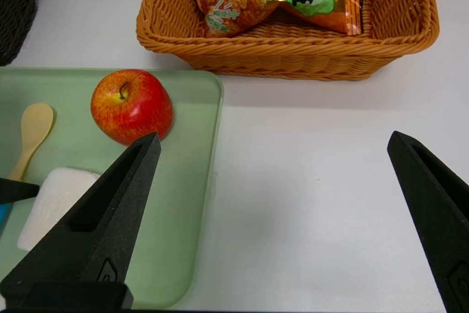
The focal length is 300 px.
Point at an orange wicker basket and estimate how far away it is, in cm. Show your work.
Position in the image: (286, 49)
Edges: (137, 33), (438, 33)
Size in the image = 438 − 137 = 301 px
Real size ≈ 28.5 cm
Distance from the camera = focal length × real size / size in the image = 300 × 28.5 / 301 = 28.4 cm
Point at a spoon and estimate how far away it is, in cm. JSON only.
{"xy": [36, 118], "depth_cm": 36.5}
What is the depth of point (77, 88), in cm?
38.6
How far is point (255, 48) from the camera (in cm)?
27.6
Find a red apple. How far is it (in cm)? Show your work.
Position in the image: (132, 111)
Edges: (91, 114), (169, 99)
Size in the image = √((169 − 91)² + (114 − 99)²) = 79 px
Real size ≈ 7.6 cm
Distance from the camera = focal length × real size / size in the image = 300 × 7.6 / 79 = 28.9 cm
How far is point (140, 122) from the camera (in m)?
0.29
